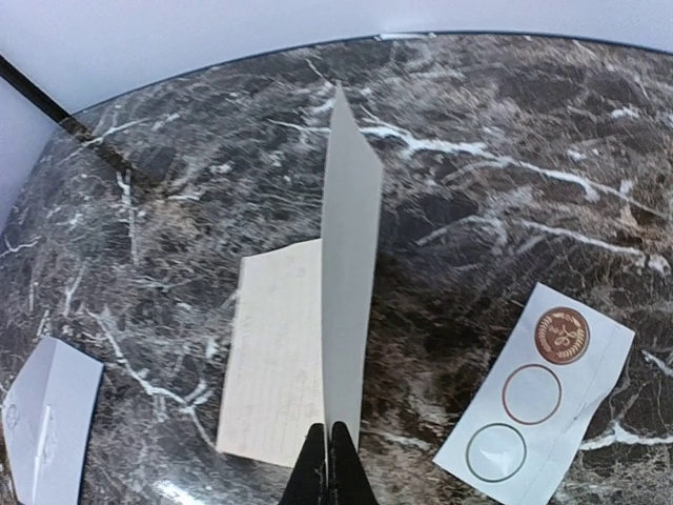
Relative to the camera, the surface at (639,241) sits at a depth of 163mm.
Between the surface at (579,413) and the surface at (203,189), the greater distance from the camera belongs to the surface at (203,189).
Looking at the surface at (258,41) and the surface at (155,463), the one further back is the surface at (258,41).
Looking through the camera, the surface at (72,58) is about 483mm away.
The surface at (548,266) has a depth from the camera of 182mm.
